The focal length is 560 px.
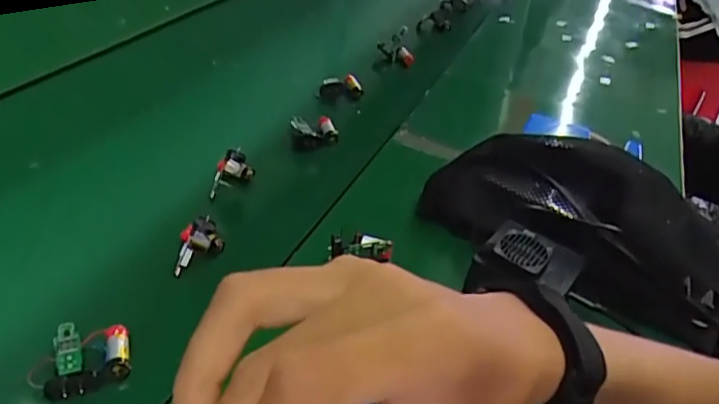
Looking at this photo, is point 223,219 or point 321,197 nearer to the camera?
point 223,219

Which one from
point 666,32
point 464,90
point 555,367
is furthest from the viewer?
point 666,32

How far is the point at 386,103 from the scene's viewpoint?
898 millimetres

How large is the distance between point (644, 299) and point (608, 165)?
0.458 ft

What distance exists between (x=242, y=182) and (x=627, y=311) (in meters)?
0.382

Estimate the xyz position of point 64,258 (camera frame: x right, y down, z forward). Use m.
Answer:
(-0.305, 0.059, 0.584)

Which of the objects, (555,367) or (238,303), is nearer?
(238,303)

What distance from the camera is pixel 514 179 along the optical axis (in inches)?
21.01

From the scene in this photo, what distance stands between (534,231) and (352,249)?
16.3 cm

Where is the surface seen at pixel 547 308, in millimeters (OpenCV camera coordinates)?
(80, 46, 241)

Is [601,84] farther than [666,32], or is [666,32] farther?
[666,32]

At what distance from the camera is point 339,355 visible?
0.499 feet

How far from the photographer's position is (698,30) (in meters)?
1.862

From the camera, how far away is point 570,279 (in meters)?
0.466

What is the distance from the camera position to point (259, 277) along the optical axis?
0.178 meters

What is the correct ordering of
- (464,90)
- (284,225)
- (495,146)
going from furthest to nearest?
(464,90) > (284,225) > (495,146)

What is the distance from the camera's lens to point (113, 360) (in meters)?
0.391

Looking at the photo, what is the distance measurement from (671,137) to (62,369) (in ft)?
2.806

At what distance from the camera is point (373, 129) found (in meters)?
0.946

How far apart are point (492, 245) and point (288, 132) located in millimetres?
279

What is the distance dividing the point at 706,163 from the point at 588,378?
125.8cm

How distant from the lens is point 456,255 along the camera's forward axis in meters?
0.580

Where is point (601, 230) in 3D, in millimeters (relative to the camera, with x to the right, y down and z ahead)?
(204, 24, 474)
